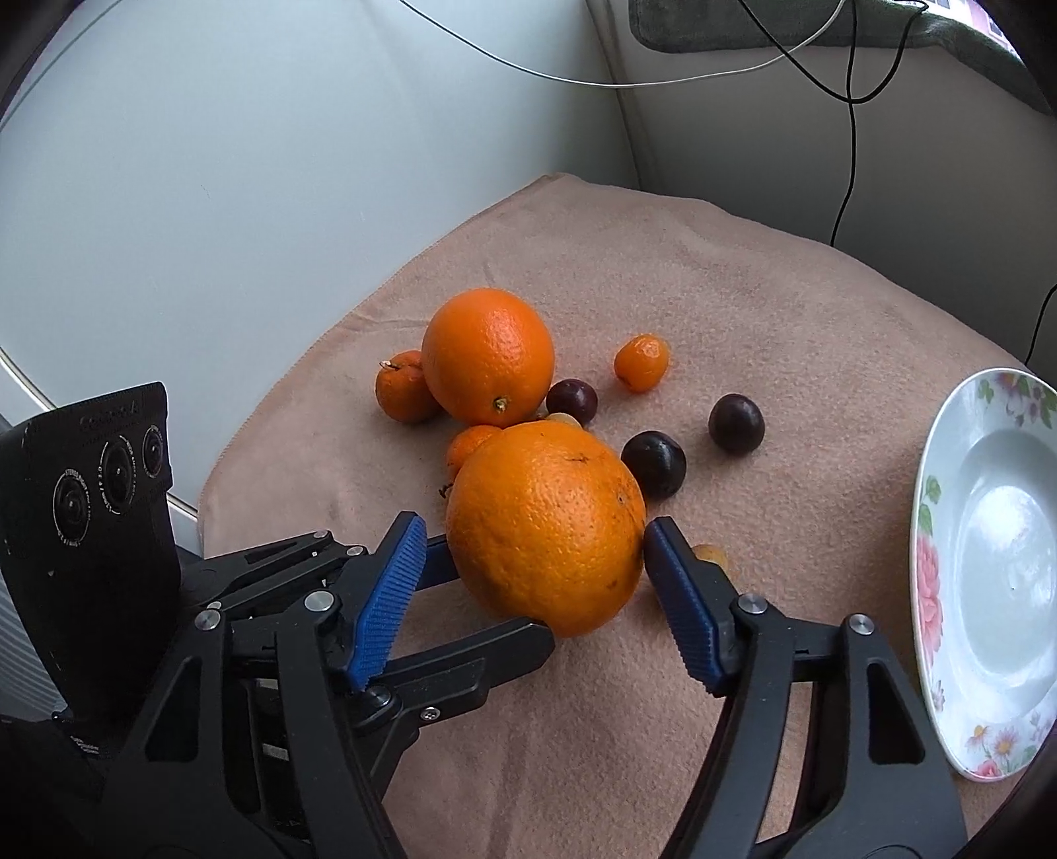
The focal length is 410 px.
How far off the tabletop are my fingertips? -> around 1.4 in
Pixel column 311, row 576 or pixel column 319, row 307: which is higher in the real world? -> pixel column 311, row 576
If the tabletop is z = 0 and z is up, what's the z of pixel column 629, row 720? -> around 0.0 in
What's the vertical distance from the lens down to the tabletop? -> around 6.2 in
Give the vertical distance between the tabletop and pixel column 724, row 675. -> around 2.9 in
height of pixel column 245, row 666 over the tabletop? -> around 4.0 in
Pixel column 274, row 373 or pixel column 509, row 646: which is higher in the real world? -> pixel column 509, row 646
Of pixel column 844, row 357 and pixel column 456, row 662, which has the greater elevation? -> pixel column 456, row 662
